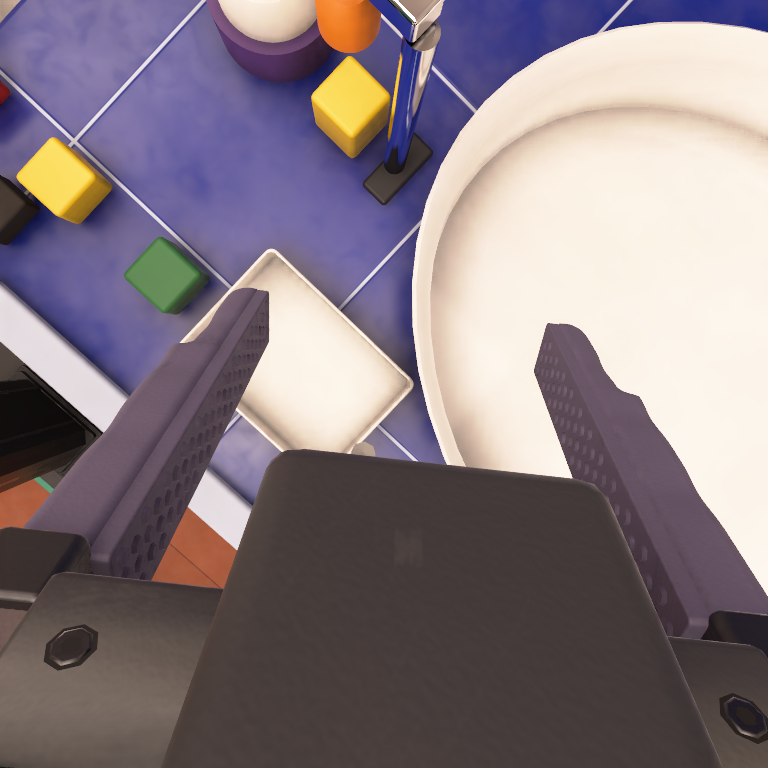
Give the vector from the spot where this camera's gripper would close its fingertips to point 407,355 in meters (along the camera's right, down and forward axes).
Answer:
(0.017, -0.012, 0.376)

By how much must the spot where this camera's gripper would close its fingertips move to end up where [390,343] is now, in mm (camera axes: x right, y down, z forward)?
(0, -24, 375)

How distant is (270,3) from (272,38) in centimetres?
3.6

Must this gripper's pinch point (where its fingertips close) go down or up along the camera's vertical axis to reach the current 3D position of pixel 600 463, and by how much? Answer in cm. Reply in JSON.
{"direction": "down", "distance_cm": 3.2}

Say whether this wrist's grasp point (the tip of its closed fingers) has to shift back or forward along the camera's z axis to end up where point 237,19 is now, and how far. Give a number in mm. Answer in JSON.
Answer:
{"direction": "forward", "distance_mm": 279}

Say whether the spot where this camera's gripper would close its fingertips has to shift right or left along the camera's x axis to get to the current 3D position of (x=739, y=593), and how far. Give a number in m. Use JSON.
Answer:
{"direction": "right", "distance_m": 0.046}

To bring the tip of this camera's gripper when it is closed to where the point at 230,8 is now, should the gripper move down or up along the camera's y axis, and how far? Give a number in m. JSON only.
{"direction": "up", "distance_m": 0.277}

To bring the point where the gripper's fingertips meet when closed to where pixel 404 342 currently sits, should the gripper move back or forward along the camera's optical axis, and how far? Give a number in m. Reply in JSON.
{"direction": "forward", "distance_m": 0.375}

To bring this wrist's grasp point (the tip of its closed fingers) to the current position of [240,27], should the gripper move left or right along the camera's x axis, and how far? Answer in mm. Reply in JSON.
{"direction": "left", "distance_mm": 124}

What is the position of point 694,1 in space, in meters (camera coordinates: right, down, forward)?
(0.294, -0.363, 0.531)

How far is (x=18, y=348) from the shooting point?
0.511 m

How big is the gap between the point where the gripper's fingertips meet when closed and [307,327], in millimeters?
377

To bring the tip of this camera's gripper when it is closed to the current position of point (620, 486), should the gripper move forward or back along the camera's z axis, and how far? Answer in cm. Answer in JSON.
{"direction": "back", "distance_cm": 6.3}

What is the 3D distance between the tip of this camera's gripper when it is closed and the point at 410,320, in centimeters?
37.7

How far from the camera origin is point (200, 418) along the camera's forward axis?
4.30 inches

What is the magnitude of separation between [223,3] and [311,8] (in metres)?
0.068

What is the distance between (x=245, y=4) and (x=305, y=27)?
0.055 metres

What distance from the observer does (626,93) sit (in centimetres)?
49.2

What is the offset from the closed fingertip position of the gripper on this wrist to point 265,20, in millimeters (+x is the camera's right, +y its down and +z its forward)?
(-99, -268, 270)

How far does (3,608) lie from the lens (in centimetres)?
6.7
